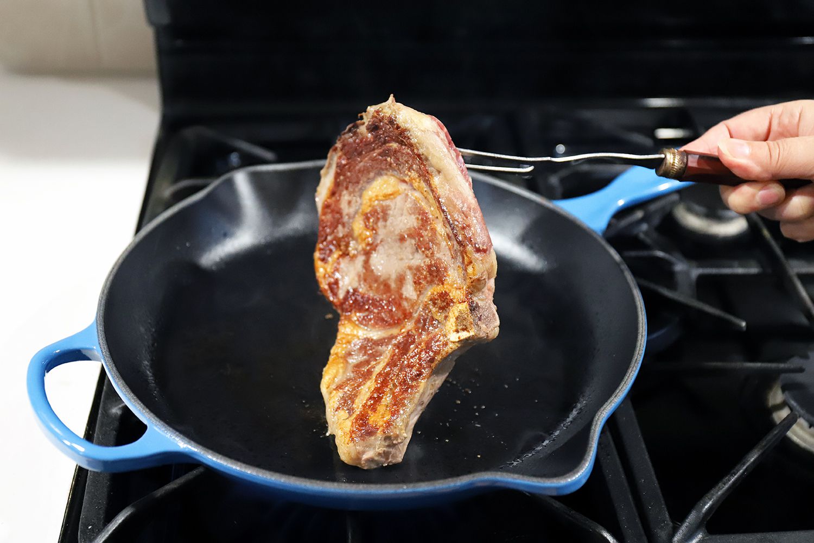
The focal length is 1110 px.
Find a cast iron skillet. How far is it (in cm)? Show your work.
Position in the image: (273, 342)
Edges: (38, 352), (644, 342)
Apparent span = √((644 - 38)² + (352 - 342)²) = 606 px
Actual span ≈ 35.0 cm
Depth = focal length × actual span / apparent span = 1110 × 35.0 / 606 = 64.1 cm
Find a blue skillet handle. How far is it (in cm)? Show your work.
Position in the image: (74, 443)
Edges: (37, 353), (138, 467)
Apparent span = √((138 - 37)² + (467 - 353)²) = 152 px
Actual span ≈ 7.2 cm
Depth = focal length × actual span / apparent span = 1110 × 7.2 / 152 = 52.6 cm
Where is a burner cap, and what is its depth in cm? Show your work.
Position in the image: (707, 214)
Edges: (680, 200), (745, 233)
Apparent span = √((745 - 680)² + (233 - 200)²) = 73 px
Actual span ≈ 4.9 cm
Depth = focal length × actual span / apparent span = 1110 × 4.9 / 73 = 74.5 cm
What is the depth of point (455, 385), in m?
0.63
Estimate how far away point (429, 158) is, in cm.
57.6
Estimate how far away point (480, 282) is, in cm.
56.8
